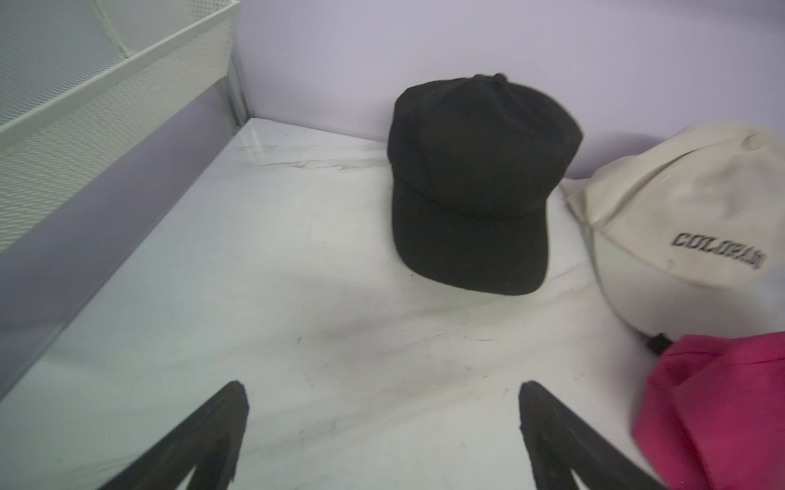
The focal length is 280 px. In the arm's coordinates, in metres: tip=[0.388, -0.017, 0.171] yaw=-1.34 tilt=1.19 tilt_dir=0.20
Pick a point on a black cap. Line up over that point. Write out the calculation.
Black cap: pixel (480, 182)
Where the gripper would land: (372, 451)
Error right in the picture ≈ 0.099 m
Error up in the picture ≈ 0.197 m
Picture right, in the arm's axes = (cos(yaw), sin(yaw)) = (cos(-1.34), sin(-1.34)) = (0.229, -0.973)
Picture up, in the arm's axes = (-sin(yaw), cos(yaw)) = (0.973, 0.229)
Move = error right × picture right + error up × picture up = 0.099 × (0.229, -0.973) + 0.197 × (0.973, 0.229) = (0.214, -0.051) m
Goal = tip + move = (0.388, -0.017) + (0.214, -0.051) = (0.602, -0.068) m
Distance to move = √(0.214² + (-0.051)²) = 0.220 m
Lined up before moving (within 0.02 m)? 0.220 ≥ 0.02, so no
